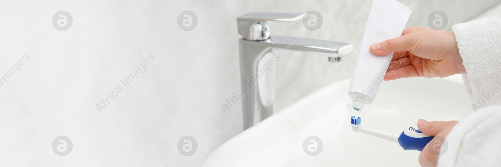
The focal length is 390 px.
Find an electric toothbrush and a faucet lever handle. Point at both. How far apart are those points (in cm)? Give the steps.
Electric toothbrush: at (401, 139), depth ≈ 63.9 cm
Faucet lever handle: at (261, 23), depth ≈ 81.9 cm
Gap across the image ≈ 31.5 cm
Depth gap = 81.9 - 63.9 = 18.0 cm
Distance = √(gap across the image² + depth gap²) = √(31.5² + 18.0²) = 36.3 cm
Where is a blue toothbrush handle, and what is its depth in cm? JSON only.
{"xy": [414, 139], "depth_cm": 61.4}
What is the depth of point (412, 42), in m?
0.714
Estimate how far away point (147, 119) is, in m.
0.860
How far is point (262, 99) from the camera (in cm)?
92.8
